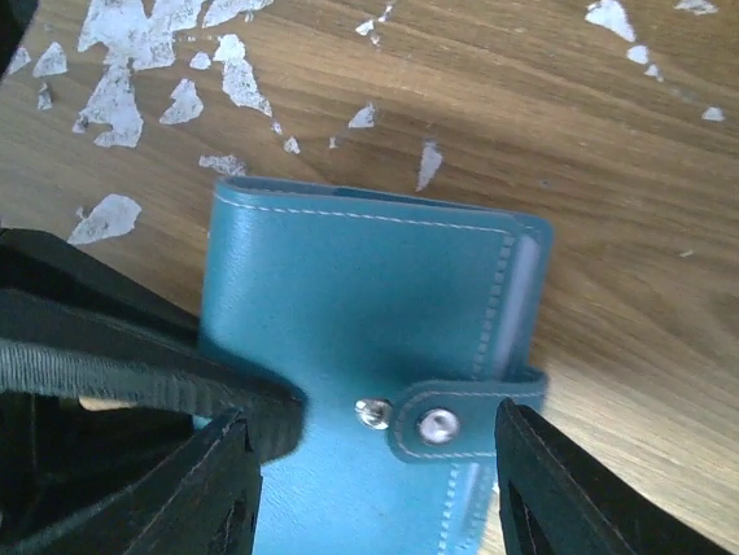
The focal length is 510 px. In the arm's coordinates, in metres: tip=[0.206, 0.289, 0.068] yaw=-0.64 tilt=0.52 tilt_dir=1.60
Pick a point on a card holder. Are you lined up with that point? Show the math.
Card holder: at (351, 295)
Going straight down, the gripper lands at: (395, 416)
Error right in the image ≈ -0.010 m
Error up in the image ≈ 0.025 m
Image right, in the arm's axes = (cos(yaw), sin(yaw)) = (cos(-0.64), sin(-0.64)) = (0.802, -0.597)
Image up, in the arm's axes = (-sin(yaw), cos(yaw)) = (0.597, 0.802)
Move = error right · image right + error up · image up = -0.010 · (0.802, -0.597) + 0.025 · (0.597, 0.802) = (0.007, 0.026) m
Goal = tip + move = (0.206, 0.289) + (0.007, 0.026) = (0.213, 0.315) m
Length of the move = √(0.007² + 0.026²) = 0.027 m
Lined up (within 0.02 m)? 0.027 ≥ 0.02, so no
